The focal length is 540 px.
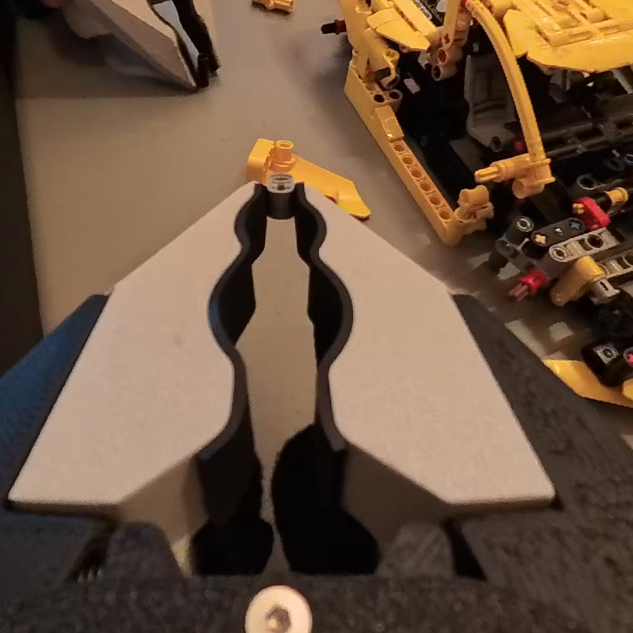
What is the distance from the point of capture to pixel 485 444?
0.07 meters

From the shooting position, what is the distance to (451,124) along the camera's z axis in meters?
0.24

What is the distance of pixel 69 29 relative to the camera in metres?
0.26

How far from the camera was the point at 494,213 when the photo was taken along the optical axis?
0.22 meters

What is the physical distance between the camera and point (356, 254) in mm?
106

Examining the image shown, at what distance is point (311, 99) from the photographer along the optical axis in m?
0.26

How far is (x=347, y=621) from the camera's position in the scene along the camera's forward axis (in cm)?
5.4
